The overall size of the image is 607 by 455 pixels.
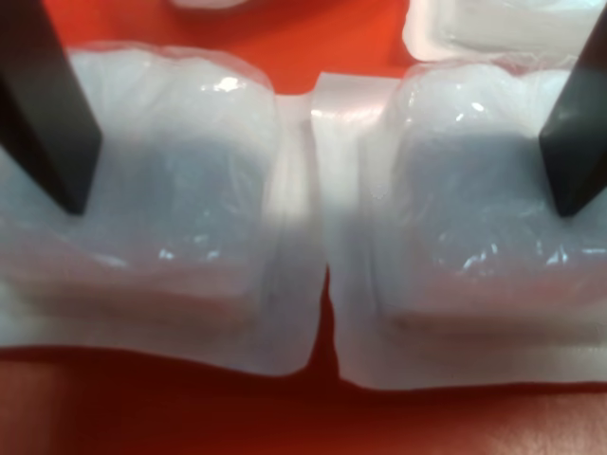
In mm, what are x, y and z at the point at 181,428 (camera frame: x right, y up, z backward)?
(-22, -38, -107)

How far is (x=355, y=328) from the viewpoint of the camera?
4.37 inches

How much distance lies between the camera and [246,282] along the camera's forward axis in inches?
4.19

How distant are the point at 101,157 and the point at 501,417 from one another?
0.285 ft

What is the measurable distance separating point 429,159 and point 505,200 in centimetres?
1.5

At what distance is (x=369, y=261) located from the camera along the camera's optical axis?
0.372 feet

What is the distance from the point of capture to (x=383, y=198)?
11.3 centimetres

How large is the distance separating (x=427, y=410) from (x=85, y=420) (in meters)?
0.06

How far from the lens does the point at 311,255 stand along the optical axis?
118mm

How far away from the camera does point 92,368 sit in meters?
0.11

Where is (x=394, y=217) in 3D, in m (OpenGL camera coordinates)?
(0.017, 0.001, -0.108)

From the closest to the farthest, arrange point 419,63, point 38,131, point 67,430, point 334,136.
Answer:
1. point 38,131
2. point 67,430
3. point 334,136
4. point 419,63

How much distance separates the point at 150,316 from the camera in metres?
0.11

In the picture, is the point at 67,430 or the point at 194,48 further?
the point at 194,48

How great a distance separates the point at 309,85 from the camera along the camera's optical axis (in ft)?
0.49

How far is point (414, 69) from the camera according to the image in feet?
0.50

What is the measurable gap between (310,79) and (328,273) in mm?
59

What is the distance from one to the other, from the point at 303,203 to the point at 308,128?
0.068 feet

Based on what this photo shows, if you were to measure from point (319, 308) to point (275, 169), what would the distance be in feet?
0.10

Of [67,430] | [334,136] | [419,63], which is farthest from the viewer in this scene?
[419,63]

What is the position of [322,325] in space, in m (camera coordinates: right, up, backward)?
(0.004, -0.021, -0.116)

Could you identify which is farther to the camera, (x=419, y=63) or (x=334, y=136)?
(x=419, y=63)

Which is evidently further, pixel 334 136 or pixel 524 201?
pixel 334 136
